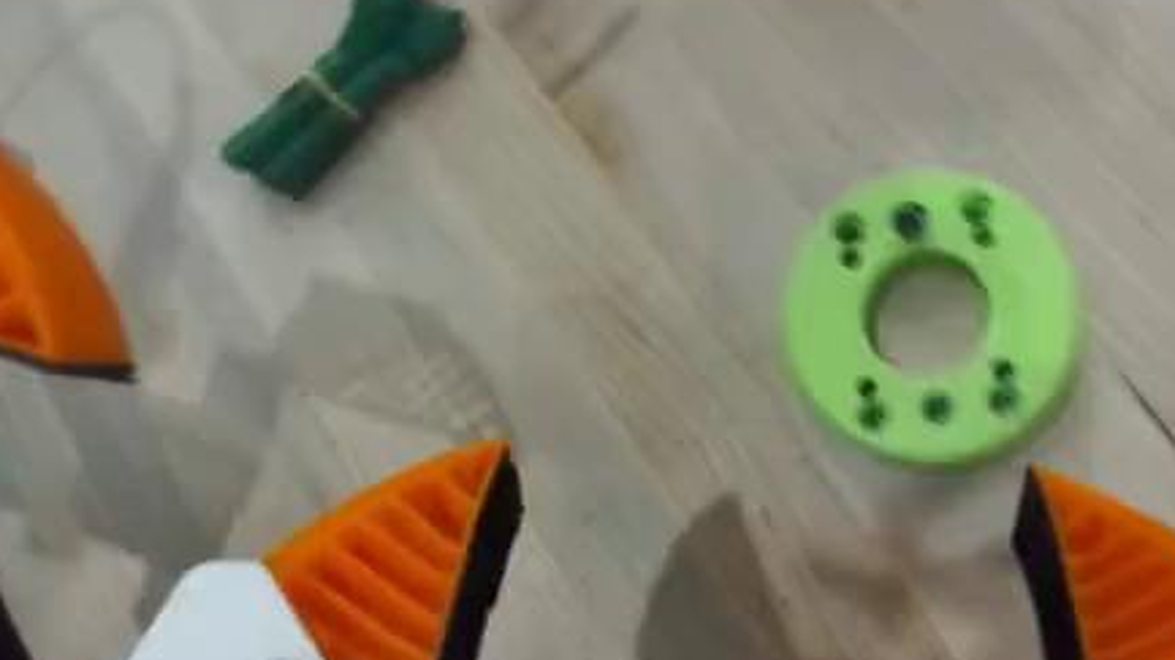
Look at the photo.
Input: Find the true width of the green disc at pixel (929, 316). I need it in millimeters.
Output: 89 millimeters
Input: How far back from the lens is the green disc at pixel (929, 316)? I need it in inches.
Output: 12.5 inches
